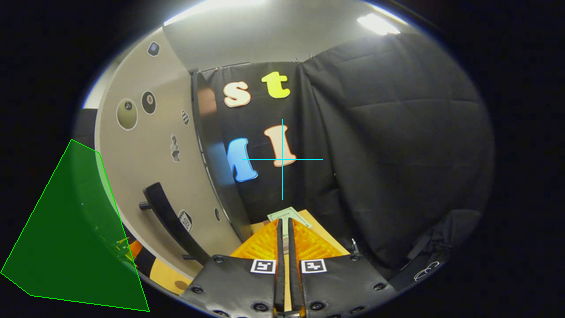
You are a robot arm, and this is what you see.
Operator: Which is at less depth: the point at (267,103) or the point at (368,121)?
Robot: The point at (368,121) is nearer the lens.
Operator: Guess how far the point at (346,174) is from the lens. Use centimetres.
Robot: The camera is 91.9 cm from the point at (346,174).
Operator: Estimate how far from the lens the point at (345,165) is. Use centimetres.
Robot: It's roughly 91.1 cm from the lens.
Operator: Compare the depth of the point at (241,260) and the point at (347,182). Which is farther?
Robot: The point at (347,182) is more distant.
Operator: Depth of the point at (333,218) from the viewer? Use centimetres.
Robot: I'd estimate 104.6 cm.
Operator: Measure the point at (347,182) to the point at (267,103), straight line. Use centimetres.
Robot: Looks like 85.2 cm.
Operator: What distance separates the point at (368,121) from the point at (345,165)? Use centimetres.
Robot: About 37.4 cm, straight-line.
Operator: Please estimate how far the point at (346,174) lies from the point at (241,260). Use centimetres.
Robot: The distance is about 97.6 cm.
